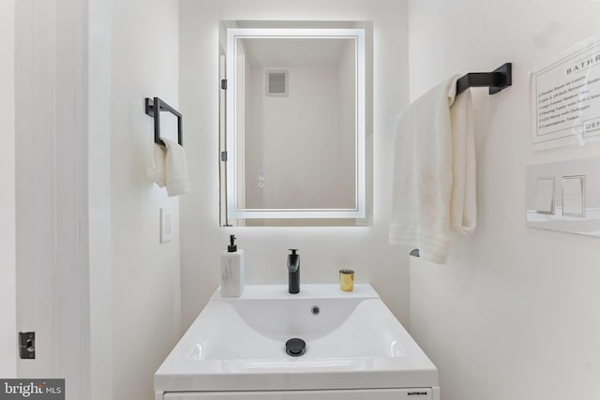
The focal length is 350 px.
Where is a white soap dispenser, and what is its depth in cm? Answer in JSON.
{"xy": [232, 271], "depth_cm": 114.9}
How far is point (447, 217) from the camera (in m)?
0.833
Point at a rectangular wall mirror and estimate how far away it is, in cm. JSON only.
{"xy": [294, 125], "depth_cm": 128.0}
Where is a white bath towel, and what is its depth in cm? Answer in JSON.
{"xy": [434, 172], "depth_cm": 86.8}
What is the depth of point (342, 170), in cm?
128.6
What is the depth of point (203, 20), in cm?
126.6
